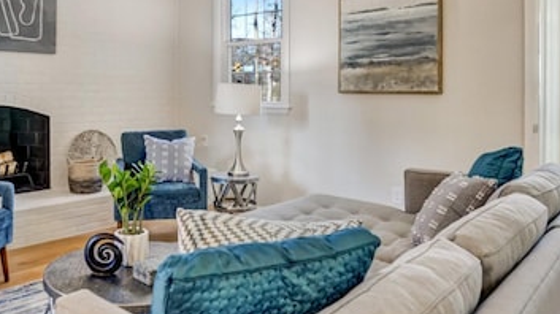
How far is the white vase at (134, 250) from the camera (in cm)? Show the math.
Edges: (131, 233), (131, 267)
True span ≈ 14.4 cm
Span in pixels = 267 - 233 = 34 px
Focal length ≈ 500 px
Depth = focal length · true span / span in pixels = 500 · 14.4 / 34 = 211.8 cm
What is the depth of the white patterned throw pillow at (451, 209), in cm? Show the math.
Edges: (409, 235), (495, 179)
True span ≈ 42.2 cm
Span in pixels = √((495 - 409)² + (235 - 179)²) = 103 px
Depth = focal length · true span / span in pixels = 500 · 42.2 / 103 = 204.9 cm
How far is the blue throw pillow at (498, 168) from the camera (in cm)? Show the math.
Edges: (466, 174), (523, 159)
True span ≈ 26.6 cm
Span in pixels = √((523 - 466)² + (174 - 159)²) = 59 px
Depth = focal length · true span / span in pixels = 500 · 26.6 / 59 = 225.4 cm
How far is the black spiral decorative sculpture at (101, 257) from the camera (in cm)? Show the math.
Edges: (104, 232), (104, 277)
True span ≈ 18.5 cm
Span in pixels = 277 - 232 = 45 px
Depth = focal length · true span / span in pixels = 500 · 18.5 / 45 = 205.6 cm
